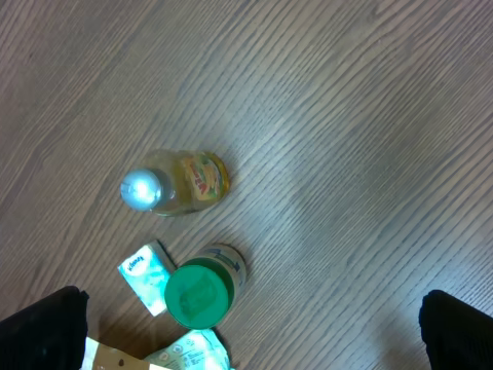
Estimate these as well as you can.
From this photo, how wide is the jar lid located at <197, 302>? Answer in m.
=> Around 0.064 metres, I'd say.
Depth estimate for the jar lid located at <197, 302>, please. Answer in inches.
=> Roughly 12.8 inches from the viewpoint.
